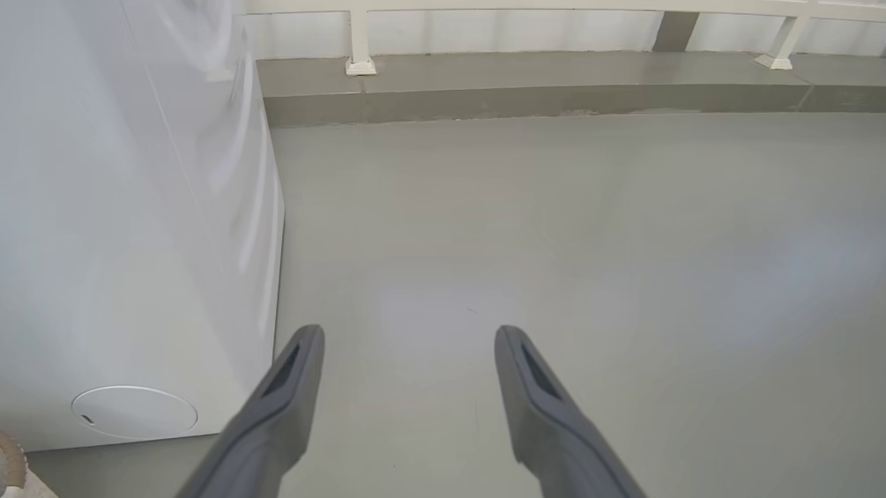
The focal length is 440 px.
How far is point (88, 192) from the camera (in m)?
0.23
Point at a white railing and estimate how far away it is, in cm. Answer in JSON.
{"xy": [535, 0], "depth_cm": 93.5}
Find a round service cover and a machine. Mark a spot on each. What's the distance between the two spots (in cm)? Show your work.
Round service cover: at (133, 410), depth ≈ 38.5 cm
Machine: at (51, 216), depth ≈ 23.8 cm
Offset across the image ≈ 16.1 cm
Depth offset = 38.5 - 23.8 = 14.7 cm
Total distance = √(offset across the image² + depth offset²) = √(16.1² + 14.7²) = 21.8 cm
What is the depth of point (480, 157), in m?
0.87
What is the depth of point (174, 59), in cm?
27.5
